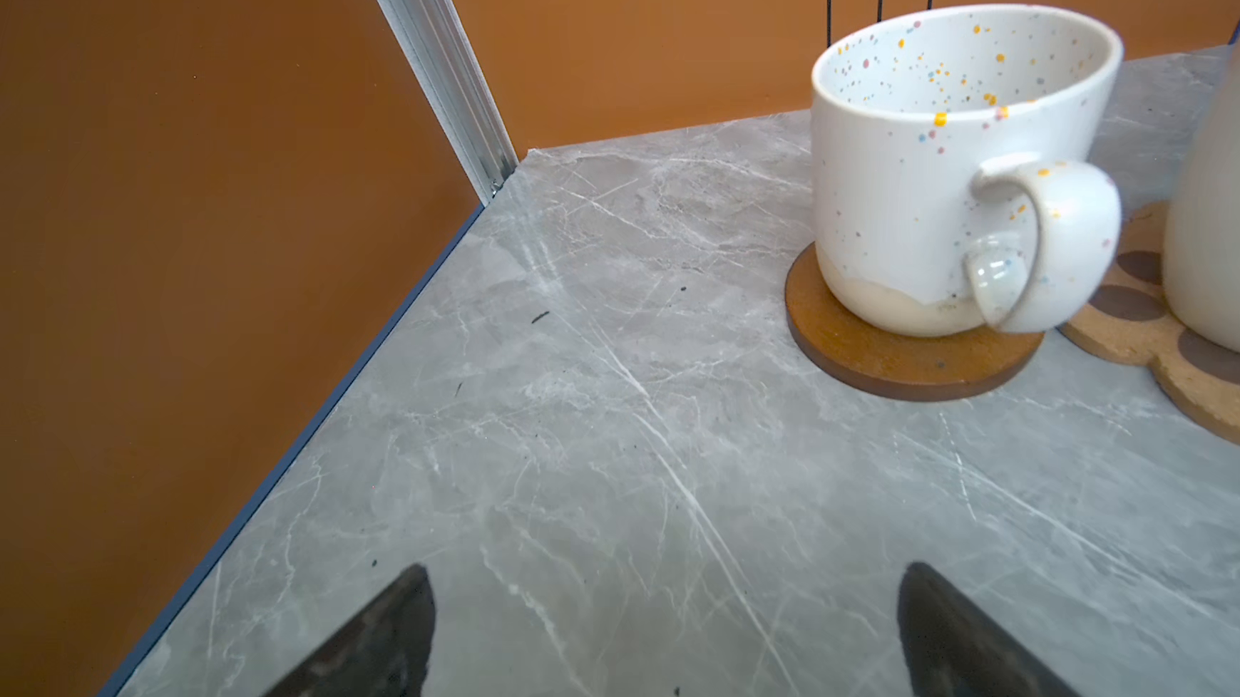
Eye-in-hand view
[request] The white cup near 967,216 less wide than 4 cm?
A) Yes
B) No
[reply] B
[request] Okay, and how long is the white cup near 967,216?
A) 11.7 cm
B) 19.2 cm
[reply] A
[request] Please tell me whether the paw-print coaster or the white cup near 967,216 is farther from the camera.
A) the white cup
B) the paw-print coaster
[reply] B
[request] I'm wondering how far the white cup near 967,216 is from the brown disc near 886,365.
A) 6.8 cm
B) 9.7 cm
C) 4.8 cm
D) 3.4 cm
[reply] A
